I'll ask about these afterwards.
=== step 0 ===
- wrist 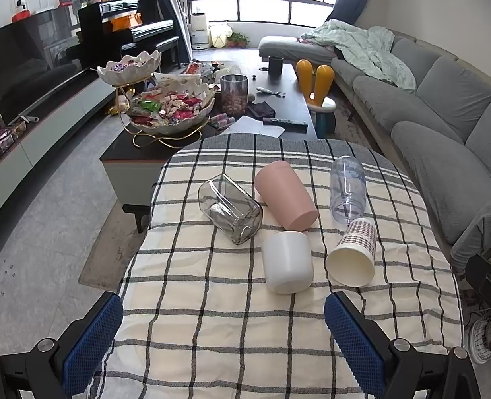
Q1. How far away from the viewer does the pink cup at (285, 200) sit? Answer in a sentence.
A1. The camera is separated from the pink cup at (285, 200) by 372 mm.

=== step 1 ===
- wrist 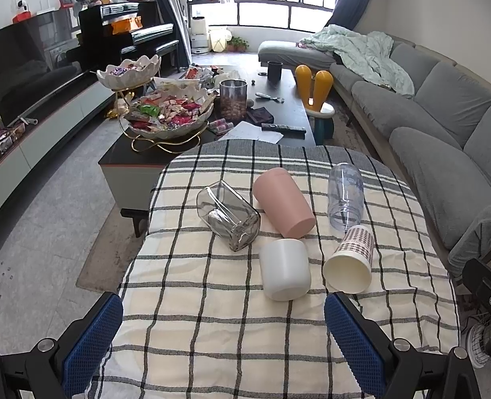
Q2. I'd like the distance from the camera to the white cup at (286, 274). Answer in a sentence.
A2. The camera depth at the white cup at (286, 274) is 292 mm.

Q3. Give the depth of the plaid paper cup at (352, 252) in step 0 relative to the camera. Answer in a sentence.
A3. The picture puts the plaid paper cup at (352, 252) in step 0 at a depth of 297 mm.

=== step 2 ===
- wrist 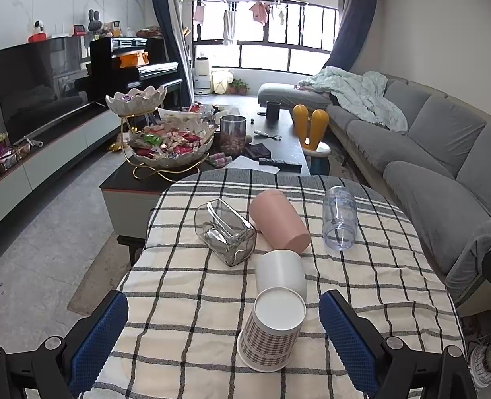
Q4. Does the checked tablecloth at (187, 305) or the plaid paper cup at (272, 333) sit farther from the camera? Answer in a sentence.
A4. Of the checked tablecloth at (187, 305) and the plaid paper cup at (272, 333), the one farther from the camera is the checked tablecloth.

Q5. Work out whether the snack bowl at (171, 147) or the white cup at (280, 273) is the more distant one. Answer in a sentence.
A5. Comparing the white cup at (280, 273) and the snack bowl at (171, 147), the more distant object is the snack bowl.

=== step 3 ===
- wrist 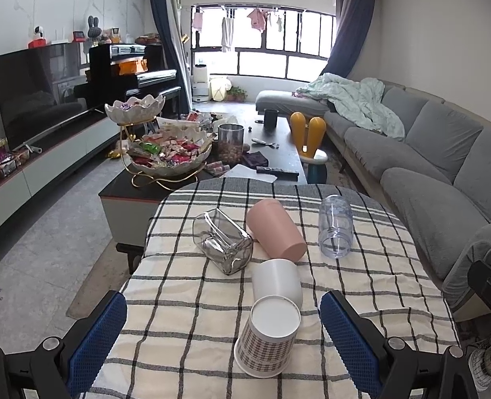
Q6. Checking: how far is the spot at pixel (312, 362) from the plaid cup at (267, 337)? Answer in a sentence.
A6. Taking depth into account, the spot at pixel (312, 362) and the plaid cup at (267, 337) are 115 mm apart.

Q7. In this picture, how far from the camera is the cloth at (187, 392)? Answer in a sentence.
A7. The cloth at (187, 392) appears at a camera distance of 208 mm.

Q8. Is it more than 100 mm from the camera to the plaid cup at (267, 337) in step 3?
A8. Yep.

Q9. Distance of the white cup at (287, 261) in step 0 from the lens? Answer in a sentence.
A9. The white cup at (287, 261) in step 0 sits 296 mm from the camera.

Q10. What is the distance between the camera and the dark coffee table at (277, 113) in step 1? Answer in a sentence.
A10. Seen from the camera, the dark coffee table at (277, 113) in step 1 lies at a depth of 947 mm.

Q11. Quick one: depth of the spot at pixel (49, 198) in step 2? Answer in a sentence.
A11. The estimated depth of the spot at pixel (49, 198) in step 2 from the camera is 1319 mm.

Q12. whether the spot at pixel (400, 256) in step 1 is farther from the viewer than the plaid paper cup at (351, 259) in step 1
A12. Yep.

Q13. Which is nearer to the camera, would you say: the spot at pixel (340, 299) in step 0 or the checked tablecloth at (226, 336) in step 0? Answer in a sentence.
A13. In the depth comparison of the spot at pixel (340, 299) in step 0 and the checked tablecloth at (226, 336) in step 0, the closer one is the spot at pixel (340, 299) in step 0.

